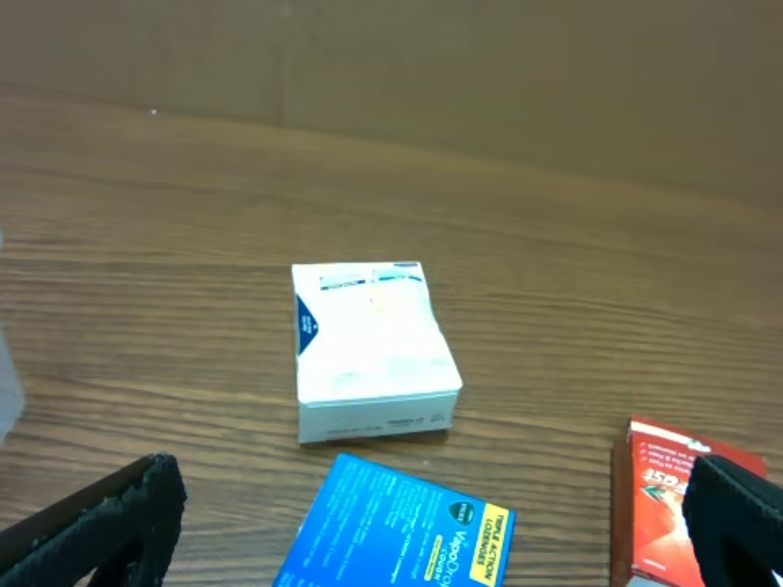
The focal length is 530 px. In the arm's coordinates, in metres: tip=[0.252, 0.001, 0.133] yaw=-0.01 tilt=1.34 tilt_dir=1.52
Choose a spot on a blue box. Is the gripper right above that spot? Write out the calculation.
Blue box: pixel (400, 532)
Spot straight below the gripper: below the image
Offset right in the image ≈ 0.009 m
Offset up in the image ≈ 0.051 m
Image right, in the arm's axes = (cos(yaw), sin(yaw)) = (cos(-0.01), sin(-0.01)) = (1.000, -0.010)
Image up, in the arm's axes = (-sin(yaw), cos(yaw)) = (0.010, 1.000)
Move = offset right * image right + offset up * image up = 0.009 * (1.000, -0.010) + 0.051 * (0.010, 1.000) = (0.010, 0.051) m
Goal = tip + move = (0.252, 0.001) + (0.010, 0.051) = (0.262, 0.052) m
Distance to move = sqrt(0.010^2 + 0.051^2) = 0.052 m
Lined up (within 0.02 m)? 0.052 >= 0.02, so no
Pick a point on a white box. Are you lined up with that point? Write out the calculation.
White box: pixel (377, 375)
Spot straight below the gripper: below the image
Offset right in the image ≈ -0.006 m
Offset up in the image ≈ 0.125 m
Image right, in the arm's axes = (cos(yaw), sin(yaw)) = (cos(-0.01), sin(-0.01)) = (1.000, -0.010)
Image up, in the arm's axes = (-sin(yaw), cos(yaw)) = (0.010, 1.000)
Move = offset right * image right + offset up * image up = -0.006 * (1.000, -0.010) + 0.125 * (0.010, 1.000) = (-0.005, 0.125) m
Goal = tip + move = (0.252, 0.001) + (-0.005, 0.125) = (0.247, 0.126) m
Distance to move = sqrt((-0.005)^2 + 0.125^2) = 0.125 m
Lined up (within 0.02 m)? 0.125 >= 0.02, so no
